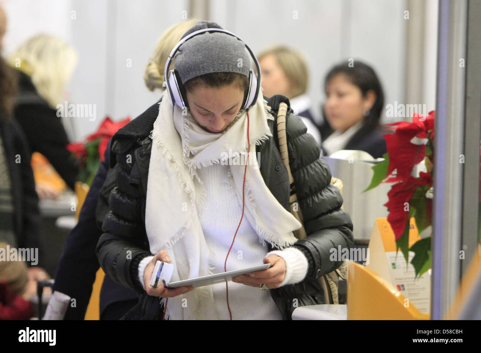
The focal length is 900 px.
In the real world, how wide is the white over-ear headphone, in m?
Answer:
Approximately 0.19 meters.
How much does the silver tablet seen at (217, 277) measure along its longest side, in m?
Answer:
Approximately 0.23 meters.
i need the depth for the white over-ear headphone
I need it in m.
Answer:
Approximately 2.10 meters.
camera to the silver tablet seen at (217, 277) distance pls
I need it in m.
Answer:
Approximately 1.94 meters.
